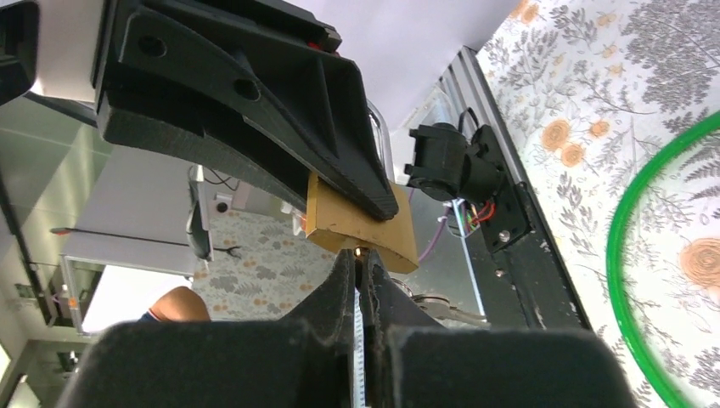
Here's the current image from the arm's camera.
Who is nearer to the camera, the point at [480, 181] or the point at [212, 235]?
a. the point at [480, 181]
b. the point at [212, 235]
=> a
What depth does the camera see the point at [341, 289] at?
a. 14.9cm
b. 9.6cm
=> b
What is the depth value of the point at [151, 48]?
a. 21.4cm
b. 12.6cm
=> b
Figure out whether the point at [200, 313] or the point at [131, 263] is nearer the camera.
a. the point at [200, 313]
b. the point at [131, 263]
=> a
